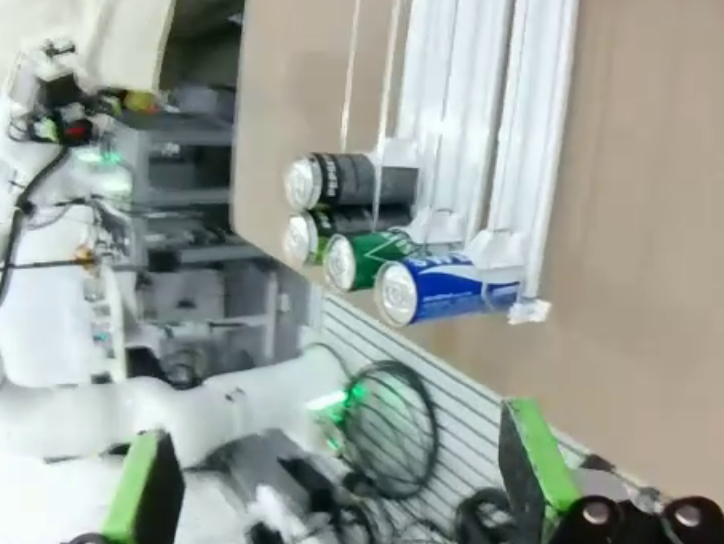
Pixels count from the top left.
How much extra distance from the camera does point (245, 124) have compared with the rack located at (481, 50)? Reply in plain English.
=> I'd say 46.8cm.
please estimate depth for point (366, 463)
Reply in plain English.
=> Point (366, 463) sits about 102.6cm away.
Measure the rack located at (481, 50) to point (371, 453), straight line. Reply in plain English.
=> Around 73.7cm, point to point.
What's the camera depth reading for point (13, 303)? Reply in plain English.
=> 283.1cm.
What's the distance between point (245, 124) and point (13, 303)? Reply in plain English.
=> About 256.0cm apart.
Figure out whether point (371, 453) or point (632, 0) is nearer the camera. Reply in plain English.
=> The closer one is point (632, 0).
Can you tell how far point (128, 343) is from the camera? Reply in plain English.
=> About 282.2cm.
